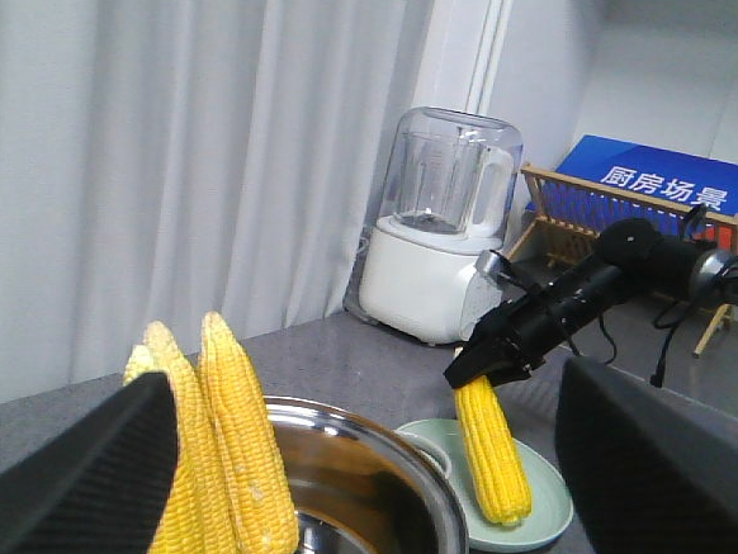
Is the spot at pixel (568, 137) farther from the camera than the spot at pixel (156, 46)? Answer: Yes.
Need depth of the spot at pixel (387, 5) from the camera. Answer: The spot at pixel (387, 5) sits about 900 millimetres away.
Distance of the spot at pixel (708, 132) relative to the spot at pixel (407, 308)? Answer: approx 920 millimetres
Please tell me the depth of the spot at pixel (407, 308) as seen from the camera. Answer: 998 millimetres.
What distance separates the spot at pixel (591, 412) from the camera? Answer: Approximately 108 millimetres.
